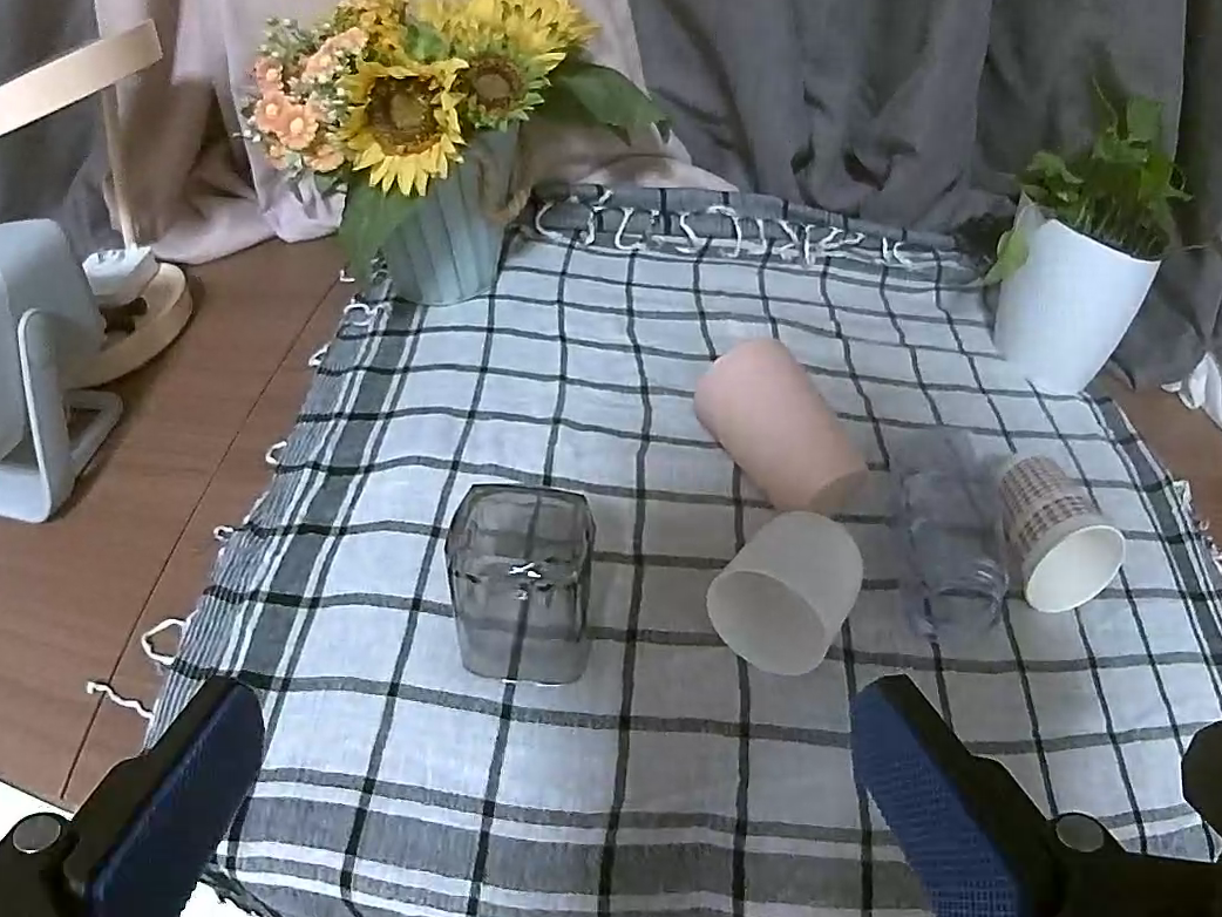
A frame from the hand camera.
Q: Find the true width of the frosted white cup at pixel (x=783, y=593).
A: 83 mm
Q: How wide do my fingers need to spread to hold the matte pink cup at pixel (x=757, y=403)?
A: 65 mm
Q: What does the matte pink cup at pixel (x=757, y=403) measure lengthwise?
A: 114 mm
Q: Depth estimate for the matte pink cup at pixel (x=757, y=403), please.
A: 412 mm
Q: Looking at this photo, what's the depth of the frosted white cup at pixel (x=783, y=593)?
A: 317 mm
